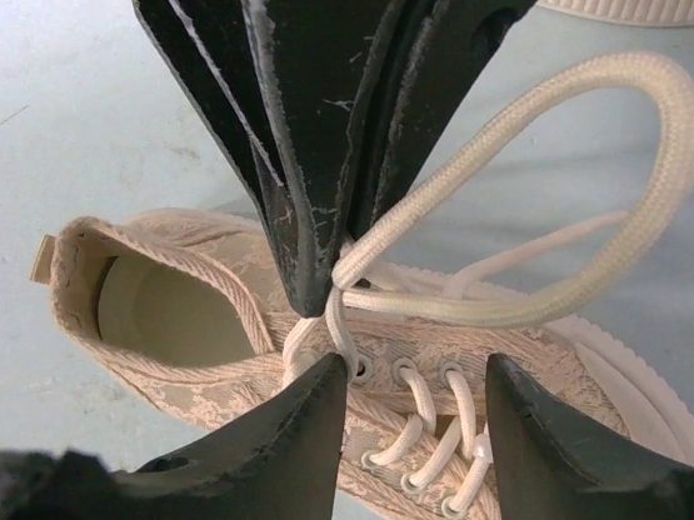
To line the gripper up with the thin dark scratch at (x=23, y=109), it needs to move 19.5 cm to the left.
To line up with the shoe at (x=108, y=269), the gripper must shift left.
Along the gripper's pointing direction, the shoe at (x=108, y=269) lies ahead of the fingertips by 3.8 cm.
